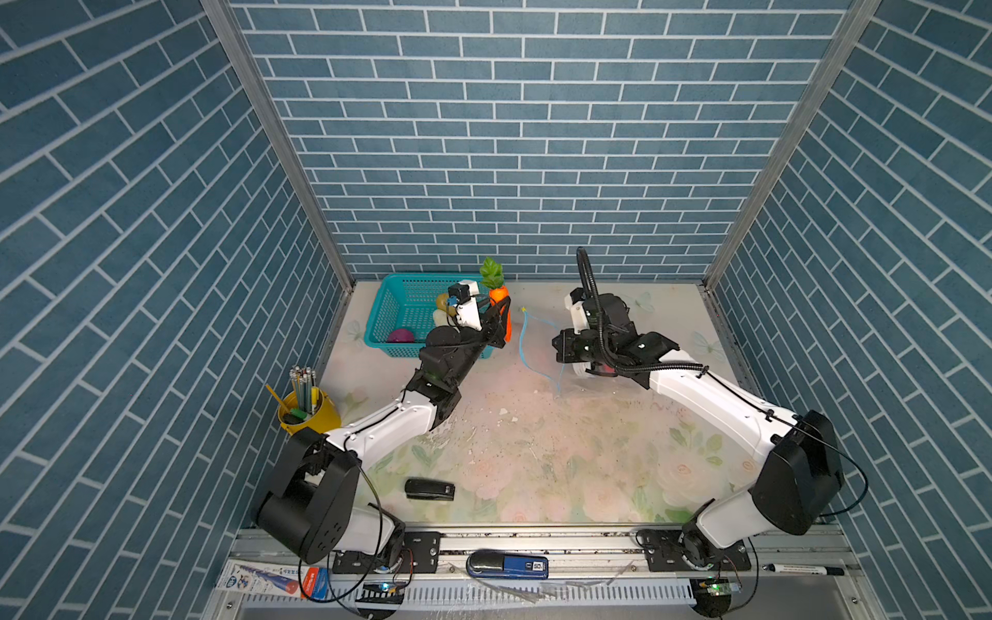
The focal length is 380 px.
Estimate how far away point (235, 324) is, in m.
0.764
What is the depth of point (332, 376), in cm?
101.2
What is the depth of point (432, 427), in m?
0.627
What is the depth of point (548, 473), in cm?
85.7
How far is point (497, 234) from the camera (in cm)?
112.8
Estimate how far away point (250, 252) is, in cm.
81.0
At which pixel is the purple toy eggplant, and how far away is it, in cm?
(401, 336), 102.4 cm
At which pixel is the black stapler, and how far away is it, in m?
(418, 489), 0.794 m
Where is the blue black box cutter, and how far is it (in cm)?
(516, 564), 70.2 cm
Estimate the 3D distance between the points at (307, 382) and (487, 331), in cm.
42.4
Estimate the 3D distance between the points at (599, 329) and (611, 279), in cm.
69.4
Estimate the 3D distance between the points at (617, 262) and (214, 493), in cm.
113.8
